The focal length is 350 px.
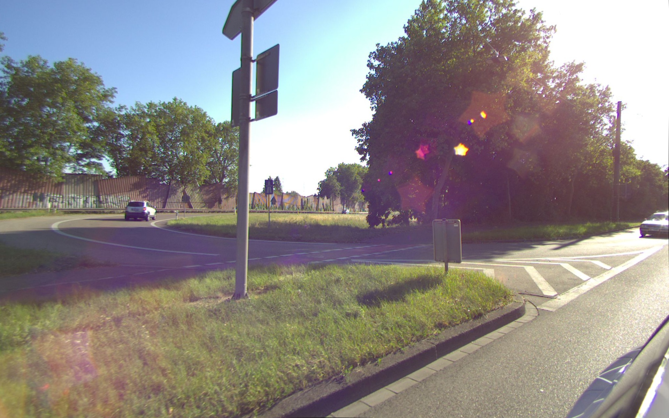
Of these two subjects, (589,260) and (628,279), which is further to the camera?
(589,260)

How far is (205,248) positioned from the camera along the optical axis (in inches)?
498

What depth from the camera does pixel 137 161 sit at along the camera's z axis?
4779 cm

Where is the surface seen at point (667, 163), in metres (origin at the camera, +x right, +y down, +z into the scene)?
(58.76, -6.88, 60.30)

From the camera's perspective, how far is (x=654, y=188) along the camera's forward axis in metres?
50.7

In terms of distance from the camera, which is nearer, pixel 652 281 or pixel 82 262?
pixel 652 281

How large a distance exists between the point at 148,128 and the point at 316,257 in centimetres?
4371

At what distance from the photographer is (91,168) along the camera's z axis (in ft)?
135

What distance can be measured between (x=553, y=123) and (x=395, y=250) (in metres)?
21.2

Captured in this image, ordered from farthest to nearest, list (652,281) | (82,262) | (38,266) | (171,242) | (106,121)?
(106,121) → (171,242) → (82,262) → (38,266) → (652,281)

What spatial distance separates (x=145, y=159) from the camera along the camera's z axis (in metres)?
48.1

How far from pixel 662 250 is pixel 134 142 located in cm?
5209

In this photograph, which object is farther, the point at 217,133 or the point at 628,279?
the point at 217,133

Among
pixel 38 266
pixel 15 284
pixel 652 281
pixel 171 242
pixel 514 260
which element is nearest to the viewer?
pixel 15 284

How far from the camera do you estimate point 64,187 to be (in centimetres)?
3964

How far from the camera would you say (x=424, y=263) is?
30.5 ft

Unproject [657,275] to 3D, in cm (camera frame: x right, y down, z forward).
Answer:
(747, 154, 789)

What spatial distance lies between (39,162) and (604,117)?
209 ft

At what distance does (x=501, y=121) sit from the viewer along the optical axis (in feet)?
77.9

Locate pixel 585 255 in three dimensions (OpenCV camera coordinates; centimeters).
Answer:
(824, 158, 1116)

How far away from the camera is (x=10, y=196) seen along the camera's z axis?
34889 millimetres

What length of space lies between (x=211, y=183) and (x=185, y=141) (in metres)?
8.33

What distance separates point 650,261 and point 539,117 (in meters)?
18.8
